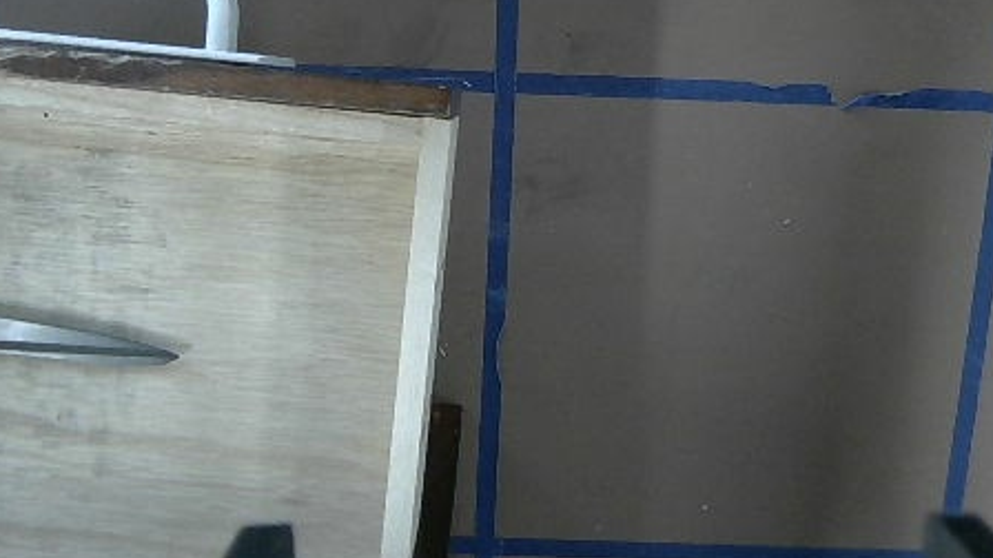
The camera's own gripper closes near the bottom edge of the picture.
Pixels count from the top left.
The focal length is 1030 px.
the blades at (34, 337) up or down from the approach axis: down
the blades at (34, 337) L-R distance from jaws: 7.5 in to the left
